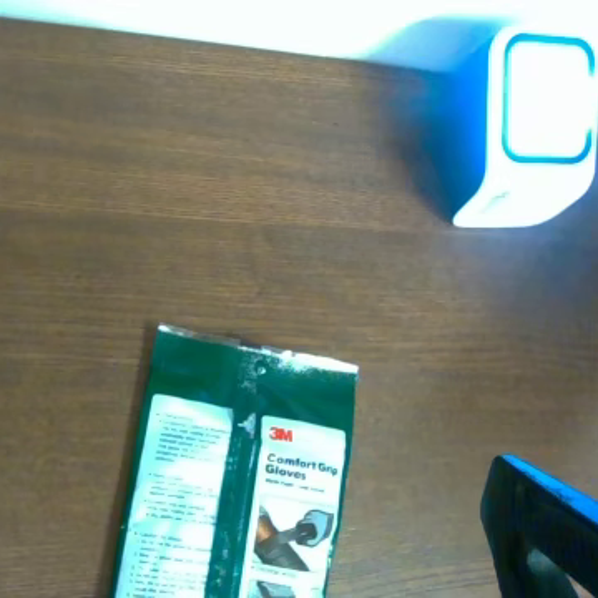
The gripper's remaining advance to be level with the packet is 19.4 cm.
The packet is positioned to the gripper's right.
